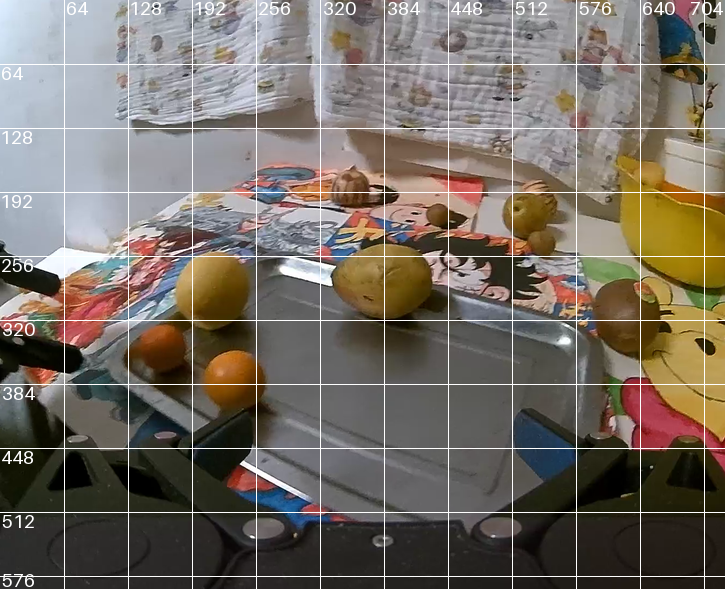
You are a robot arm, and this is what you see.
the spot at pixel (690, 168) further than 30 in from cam no
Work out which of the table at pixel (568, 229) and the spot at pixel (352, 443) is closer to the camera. spot at pixel (352, 443)
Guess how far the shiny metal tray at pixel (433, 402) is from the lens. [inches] 9.0
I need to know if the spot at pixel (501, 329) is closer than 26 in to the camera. yes
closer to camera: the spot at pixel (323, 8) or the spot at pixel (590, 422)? spot at pixel (590, 422)
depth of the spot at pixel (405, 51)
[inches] 18.5
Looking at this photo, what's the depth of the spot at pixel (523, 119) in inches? 18.1
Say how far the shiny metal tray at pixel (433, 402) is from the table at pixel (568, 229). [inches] 13.9
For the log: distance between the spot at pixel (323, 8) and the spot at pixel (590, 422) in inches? 21.4
